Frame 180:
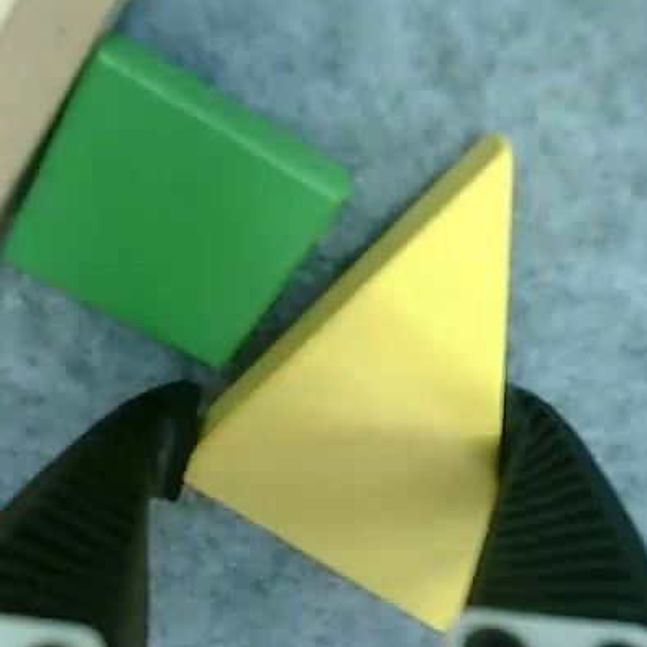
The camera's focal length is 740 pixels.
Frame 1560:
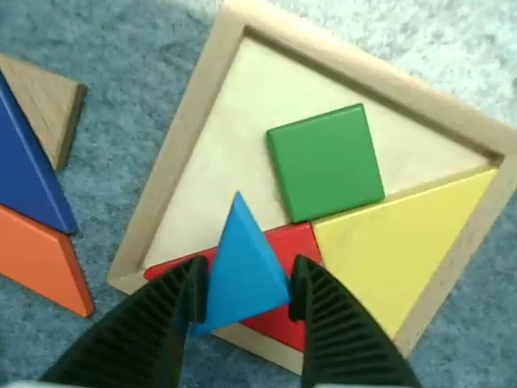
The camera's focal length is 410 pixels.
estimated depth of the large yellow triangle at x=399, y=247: 15 centimetres.
